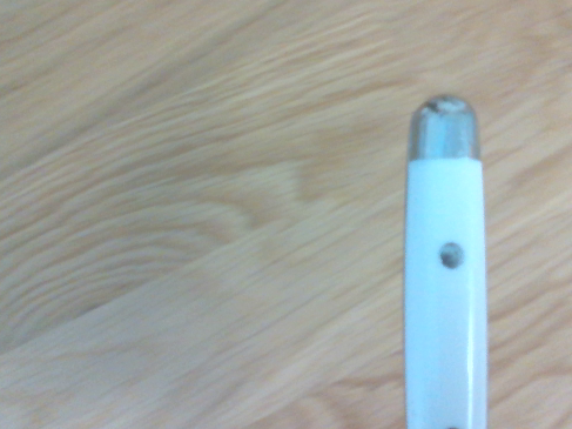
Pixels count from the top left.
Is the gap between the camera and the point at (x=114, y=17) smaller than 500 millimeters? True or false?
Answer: true
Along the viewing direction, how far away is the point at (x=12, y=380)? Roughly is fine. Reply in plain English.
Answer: That's 208 millimeters.
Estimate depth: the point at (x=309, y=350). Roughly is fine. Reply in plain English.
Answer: The depth is 207 millimeters.
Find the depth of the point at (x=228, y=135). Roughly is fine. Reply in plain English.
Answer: It's roughly 215 millimeters from the lens.
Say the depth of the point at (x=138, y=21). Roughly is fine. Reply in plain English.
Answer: Approximately 219 millimeters.
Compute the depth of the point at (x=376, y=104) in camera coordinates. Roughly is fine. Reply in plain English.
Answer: I'd say 215 millimeters.
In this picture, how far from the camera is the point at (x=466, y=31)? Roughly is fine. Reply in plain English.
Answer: 216 millimeters from the camera.
